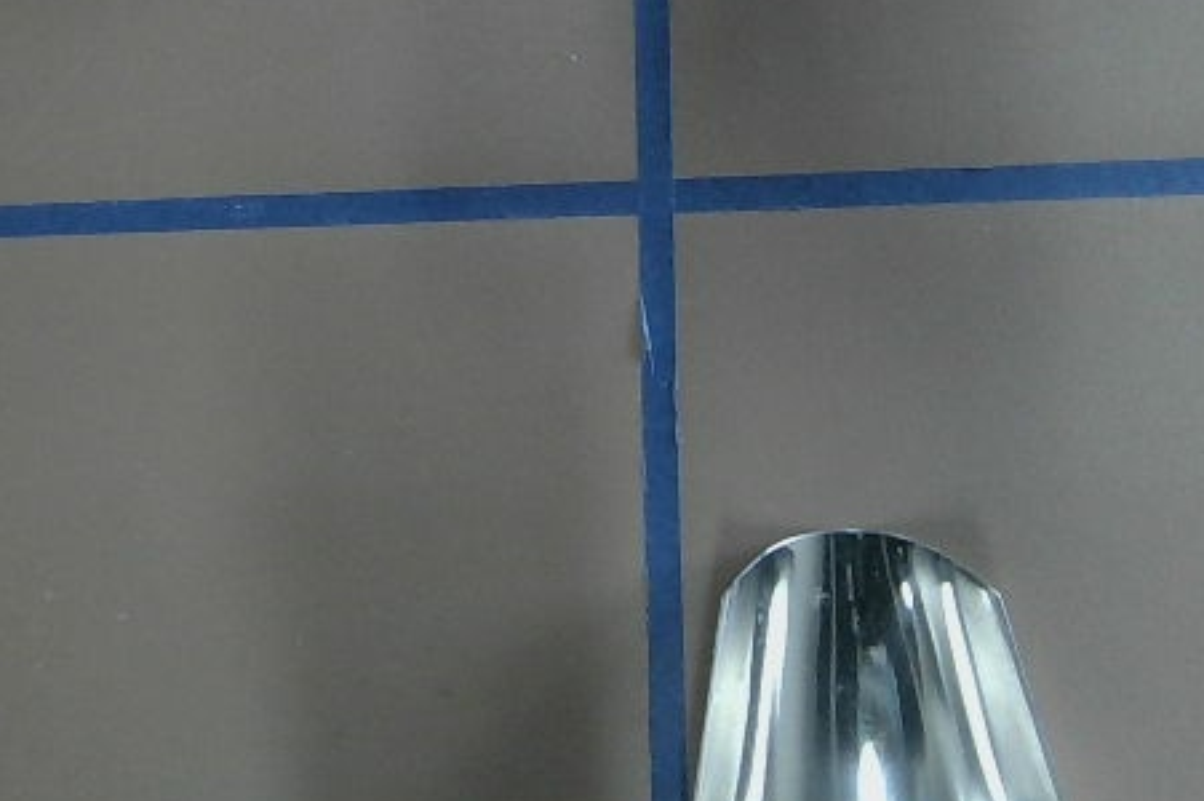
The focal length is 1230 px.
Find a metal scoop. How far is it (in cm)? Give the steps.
Pixel: (874, 764)
Opposite edges: (706, 727), (1034, 727)
Size in the image = 1034 - 706 = 328 px
Physical size ≈ 8.2 cm
Distance from the camera = focal length × physical size / size in the image = 1230 × 8.2 / 328 = 30.8 cm
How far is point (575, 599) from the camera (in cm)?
34.6
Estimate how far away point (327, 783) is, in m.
0.350
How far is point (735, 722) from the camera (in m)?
0.320
